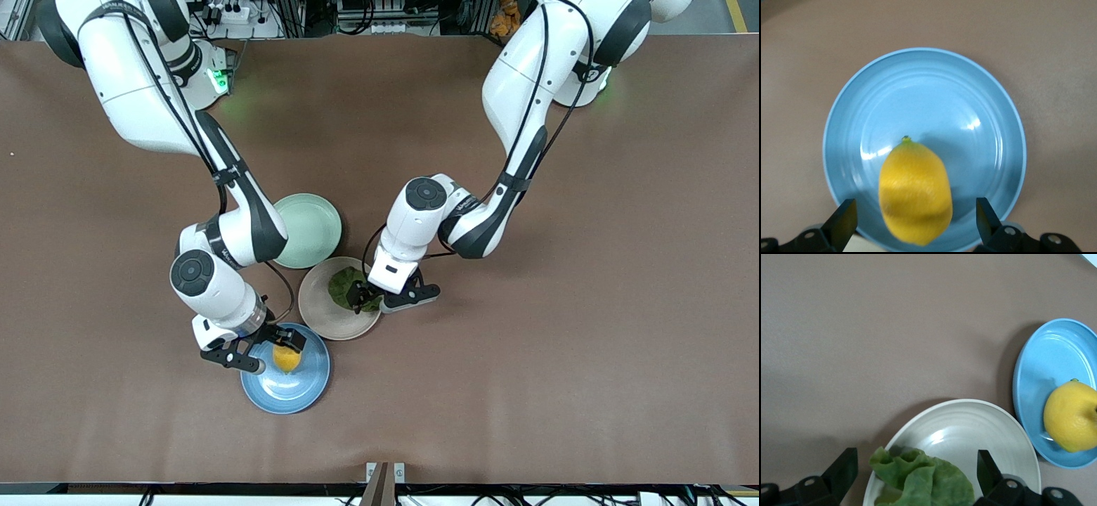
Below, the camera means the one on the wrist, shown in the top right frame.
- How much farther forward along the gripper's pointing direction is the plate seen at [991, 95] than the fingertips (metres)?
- Something like 0.033 m.
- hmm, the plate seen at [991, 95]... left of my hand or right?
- I'm going with right.
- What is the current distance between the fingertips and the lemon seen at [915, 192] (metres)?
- Approximately 0.017 m.
